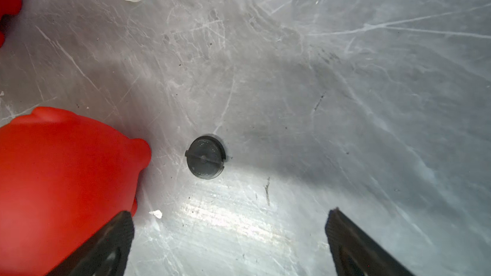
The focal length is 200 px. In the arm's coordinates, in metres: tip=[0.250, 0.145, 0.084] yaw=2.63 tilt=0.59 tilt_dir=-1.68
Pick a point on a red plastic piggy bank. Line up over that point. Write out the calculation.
Red plastic piggy bank: pixel (45, 181)
Spot straight below the gripper: (252, 181)
Error right in the image ≈ -0.112 m
Error up in the image ≈ 0.012 m
Image right, in the arm's axes = (cos(yaw), sin(yaw)) = (cos(2.63), sin(2.63)) = (-0.872, 0.490)
Image up, in the arm's axes = (-sin(yaw), cos(yaw)) = (-0.490, -0.872)
Move = error right · image right + error up · image up = -0.112 · (-0.872, 0.490) + 0.012 · (-0.490, -0.872) = (0.092, -0.065) m
Target = tip + move = (0.250, 0.145) + (0.092, -0.065) = (0.342, 0.080) m
Distance to move = √(0.092² + (-0.065)²) = 0.113 m
Already lined up (within 0.02 m)? 0.113 ≥ 0.02, so no
